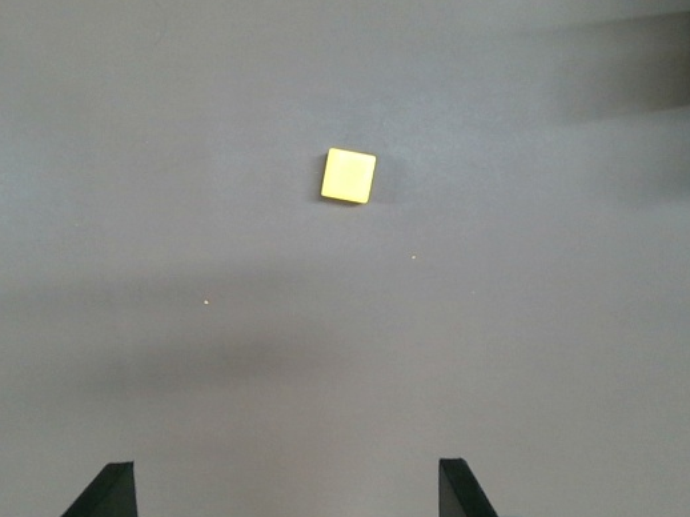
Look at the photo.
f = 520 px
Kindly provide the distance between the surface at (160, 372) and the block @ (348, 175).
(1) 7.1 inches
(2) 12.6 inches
(2)
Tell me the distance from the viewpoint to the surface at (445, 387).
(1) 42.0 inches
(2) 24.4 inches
(2)
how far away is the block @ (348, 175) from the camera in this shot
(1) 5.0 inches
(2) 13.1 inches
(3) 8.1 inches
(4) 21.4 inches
(4)
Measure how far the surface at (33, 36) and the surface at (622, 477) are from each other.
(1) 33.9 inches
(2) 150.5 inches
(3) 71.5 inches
(1)
